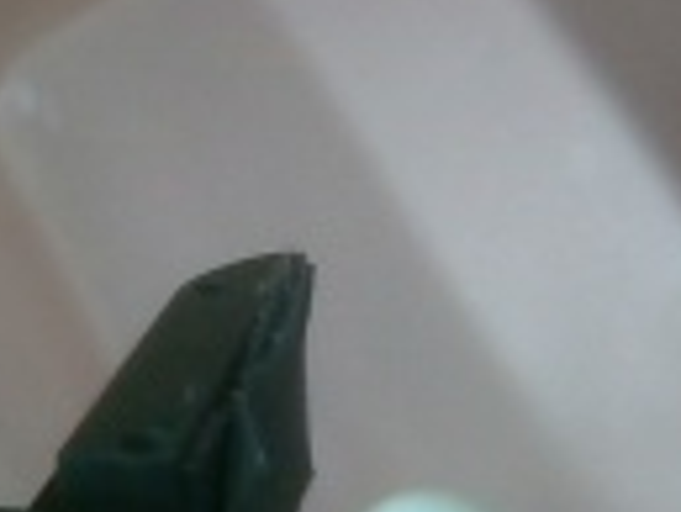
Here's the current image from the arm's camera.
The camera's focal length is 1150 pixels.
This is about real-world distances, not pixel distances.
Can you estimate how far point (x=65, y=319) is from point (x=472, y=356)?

approx. 8.7 centimeters

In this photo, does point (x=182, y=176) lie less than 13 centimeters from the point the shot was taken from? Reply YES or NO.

NO

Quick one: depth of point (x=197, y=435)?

approx. 7.3 centimeters

